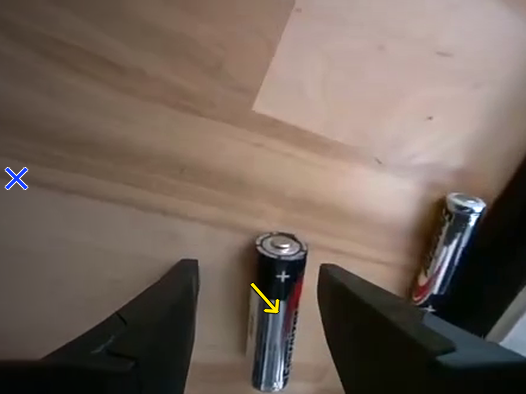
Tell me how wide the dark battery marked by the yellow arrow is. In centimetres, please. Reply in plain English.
It's about 1.3 cm across.

